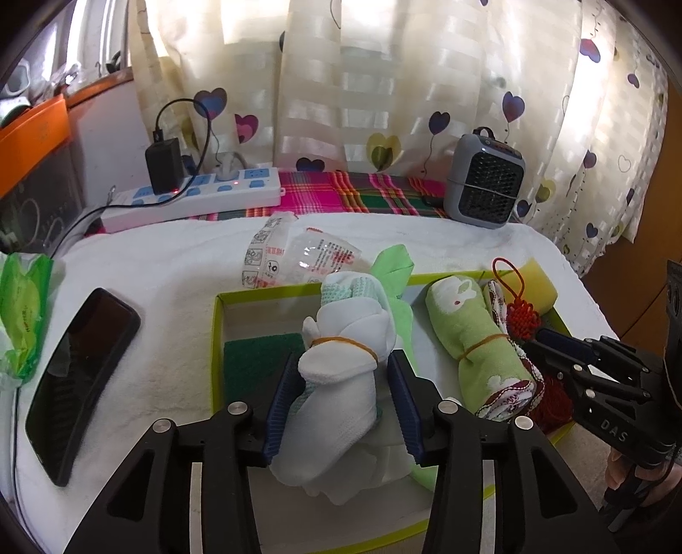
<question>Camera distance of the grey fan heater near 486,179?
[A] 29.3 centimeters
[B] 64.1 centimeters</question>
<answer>[A] 29.3 centimeters</answer>
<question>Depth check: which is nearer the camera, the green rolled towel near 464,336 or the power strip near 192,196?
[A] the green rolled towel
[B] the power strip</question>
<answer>[A] the green rolled towel</answer>
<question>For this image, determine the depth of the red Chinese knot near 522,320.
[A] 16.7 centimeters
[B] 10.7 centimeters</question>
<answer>[A] 16.7 centimeters</answer>
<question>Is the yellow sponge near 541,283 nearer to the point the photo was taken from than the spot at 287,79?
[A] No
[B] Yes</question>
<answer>[B] Yes</answer>
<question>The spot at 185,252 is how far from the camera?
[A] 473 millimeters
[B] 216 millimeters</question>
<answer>[B] 216 millimeters</answer>
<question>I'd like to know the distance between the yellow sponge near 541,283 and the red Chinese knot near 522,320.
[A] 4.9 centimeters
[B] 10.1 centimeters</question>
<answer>[A] 4.9 centimeters</answer>
